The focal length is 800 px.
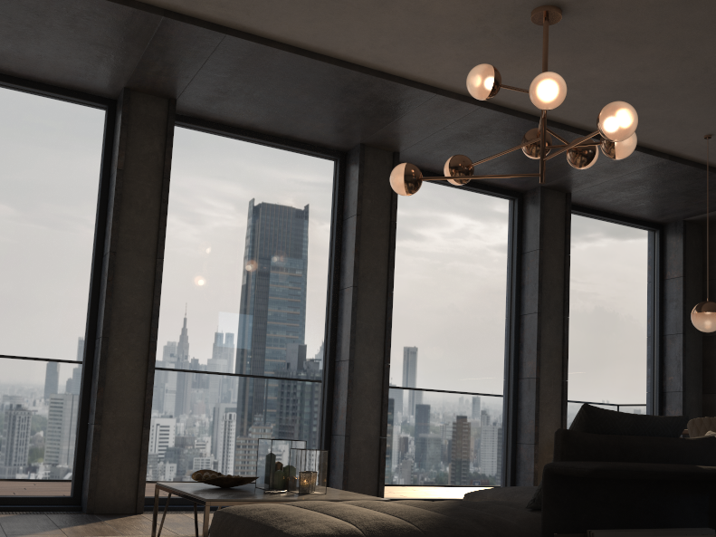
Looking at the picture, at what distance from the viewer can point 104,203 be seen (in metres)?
5.93

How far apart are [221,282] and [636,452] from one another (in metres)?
4.10

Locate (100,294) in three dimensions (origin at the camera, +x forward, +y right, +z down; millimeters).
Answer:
(5784, -1856, 192)

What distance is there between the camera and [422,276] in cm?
716

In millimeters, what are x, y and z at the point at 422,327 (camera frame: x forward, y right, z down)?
(7079, 572, 524)

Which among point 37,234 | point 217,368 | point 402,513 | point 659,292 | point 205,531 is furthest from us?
point 659,292

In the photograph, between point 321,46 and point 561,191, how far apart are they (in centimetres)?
336

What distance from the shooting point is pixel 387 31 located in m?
4.98

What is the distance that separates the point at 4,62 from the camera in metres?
5.59

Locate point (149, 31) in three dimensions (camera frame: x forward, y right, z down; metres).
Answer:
(5.05, -1.27, -1.44)

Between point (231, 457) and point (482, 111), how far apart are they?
3.22 meters

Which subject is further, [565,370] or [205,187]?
[565,370]

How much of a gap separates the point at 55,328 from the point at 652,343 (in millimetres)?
5905

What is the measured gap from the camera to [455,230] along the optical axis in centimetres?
741

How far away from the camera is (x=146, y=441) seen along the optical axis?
18.2 feet

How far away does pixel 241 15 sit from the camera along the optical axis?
490cm

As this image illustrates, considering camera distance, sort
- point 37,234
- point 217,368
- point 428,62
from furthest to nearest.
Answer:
point 217,368 → point 37,234 → point 428,62

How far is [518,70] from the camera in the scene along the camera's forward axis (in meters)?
5.39

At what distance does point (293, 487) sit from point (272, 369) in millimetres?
2457

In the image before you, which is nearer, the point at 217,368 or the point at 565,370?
the point at 217,368

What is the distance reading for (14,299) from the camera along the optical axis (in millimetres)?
5581

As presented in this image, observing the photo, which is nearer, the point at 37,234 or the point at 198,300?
the point at 37,234

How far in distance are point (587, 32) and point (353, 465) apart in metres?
3.57
